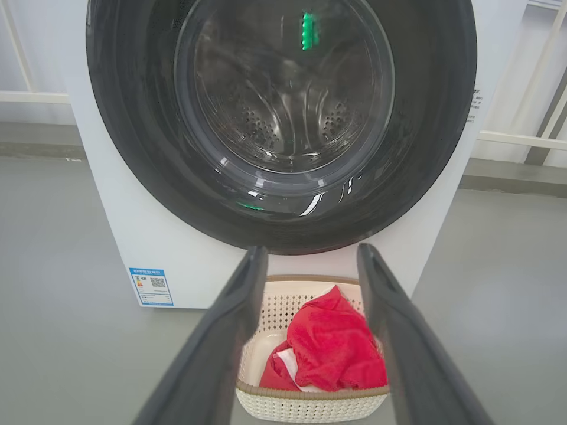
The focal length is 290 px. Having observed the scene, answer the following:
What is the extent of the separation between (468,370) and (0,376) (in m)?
0.87

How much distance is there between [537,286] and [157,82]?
1146 mm

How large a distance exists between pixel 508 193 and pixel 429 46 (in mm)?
1342

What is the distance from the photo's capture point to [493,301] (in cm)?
74.4

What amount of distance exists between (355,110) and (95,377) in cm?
62.7

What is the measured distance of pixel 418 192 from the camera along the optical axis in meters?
0.45

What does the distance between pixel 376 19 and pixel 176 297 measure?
61.9 cm

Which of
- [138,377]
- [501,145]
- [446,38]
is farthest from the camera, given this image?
[501,145]

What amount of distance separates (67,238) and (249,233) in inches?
22.33

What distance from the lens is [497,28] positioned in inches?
13.63

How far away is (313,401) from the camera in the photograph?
418 mm

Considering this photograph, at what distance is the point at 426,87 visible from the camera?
406 millimetres

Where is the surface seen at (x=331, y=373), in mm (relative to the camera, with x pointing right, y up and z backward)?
(75, -258, -436)

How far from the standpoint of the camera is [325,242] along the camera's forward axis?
1.678 ft

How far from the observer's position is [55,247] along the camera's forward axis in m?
0.74

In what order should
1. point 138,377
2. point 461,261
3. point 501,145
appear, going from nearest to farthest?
point 138,377
point 461,261
point 501,145

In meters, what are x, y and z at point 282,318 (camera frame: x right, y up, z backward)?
(-0.003, -0.217, -0.578)

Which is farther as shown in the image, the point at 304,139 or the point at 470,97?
the point at 304,139

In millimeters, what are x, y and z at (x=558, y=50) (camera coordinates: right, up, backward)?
(1184, 709, -1097)

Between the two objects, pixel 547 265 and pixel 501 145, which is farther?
pixel 501 145

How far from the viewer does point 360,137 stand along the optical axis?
48.0cm

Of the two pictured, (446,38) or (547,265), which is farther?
(547,265)

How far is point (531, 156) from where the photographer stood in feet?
4.29
